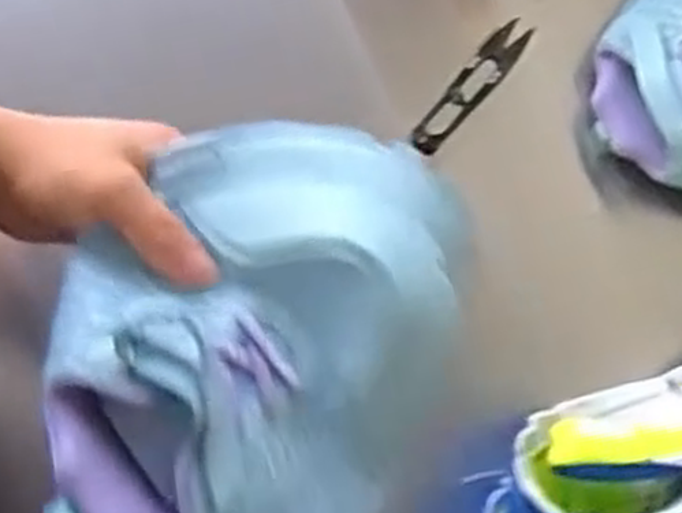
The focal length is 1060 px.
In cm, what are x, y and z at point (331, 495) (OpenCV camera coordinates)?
(-0.5, 10.0, 45.9)

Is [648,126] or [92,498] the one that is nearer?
[92,498]

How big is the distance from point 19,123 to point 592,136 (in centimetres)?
35.0

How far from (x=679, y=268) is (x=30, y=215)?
0.411 meters

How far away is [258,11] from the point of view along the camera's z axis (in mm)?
1785

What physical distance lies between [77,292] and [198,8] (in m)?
1.429

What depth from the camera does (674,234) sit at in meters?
0.670

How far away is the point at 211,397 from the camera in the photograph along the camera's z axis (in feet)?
1.380

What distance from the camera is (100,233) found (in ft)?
1.452

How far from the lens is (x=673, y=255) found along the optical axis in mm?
674

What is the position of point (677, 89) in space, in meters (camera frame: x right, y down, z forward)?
(0.185, -0.092, 0.593)

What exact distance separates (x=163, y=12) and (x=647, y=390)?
4.471 feet

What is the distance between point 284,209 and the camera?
1.462 ft

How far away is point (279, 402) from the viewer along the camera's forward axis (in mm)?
439

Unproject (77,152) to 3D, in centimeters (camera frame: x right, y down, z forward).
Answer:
(-11.0, -4.3, 43.4)

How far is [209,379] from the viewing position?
1.386 feet

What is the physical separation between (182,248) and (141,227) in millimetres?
19

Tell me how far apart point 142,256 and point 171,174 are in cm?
3.9

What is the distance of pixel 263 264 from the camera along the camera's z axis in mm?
435
